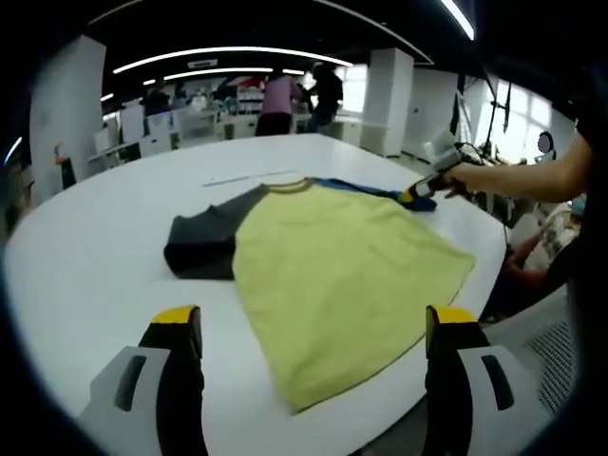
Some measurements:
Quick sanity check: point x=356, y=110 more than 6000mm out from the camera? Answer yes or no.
no

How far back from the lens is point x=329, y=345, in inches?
6.9

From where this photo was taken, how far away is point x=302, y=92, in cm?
197.2

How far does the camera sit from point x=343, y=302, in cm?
22.3

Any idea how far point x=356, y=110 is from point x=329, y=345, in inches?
221.9

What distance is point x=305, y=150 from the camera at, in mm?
810

